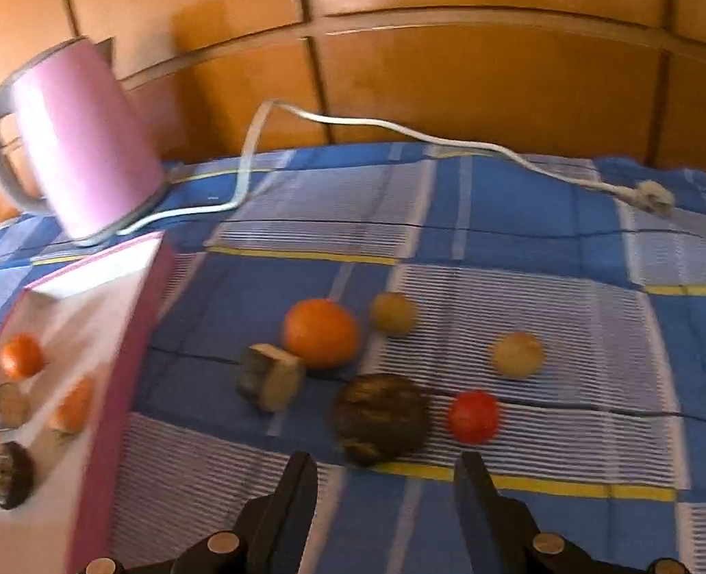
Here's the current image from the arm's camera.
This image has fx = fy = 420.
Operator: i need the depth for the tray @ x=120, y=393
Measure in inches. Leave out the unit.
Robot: 8.7
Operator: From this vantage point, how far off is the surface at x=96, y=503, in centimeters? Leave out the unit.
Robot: 16.4
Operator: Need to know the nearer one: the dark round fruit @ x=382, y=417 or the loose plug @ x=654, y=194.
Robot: dark round fruit
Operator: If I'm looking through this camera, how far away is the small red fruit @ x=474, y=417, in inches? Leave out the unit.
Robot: 6.9
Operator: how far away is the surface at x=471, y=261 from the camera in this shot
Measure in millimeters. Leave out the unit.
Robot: 291
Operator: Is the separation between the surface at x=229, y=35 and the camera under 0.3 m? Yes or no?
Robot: no
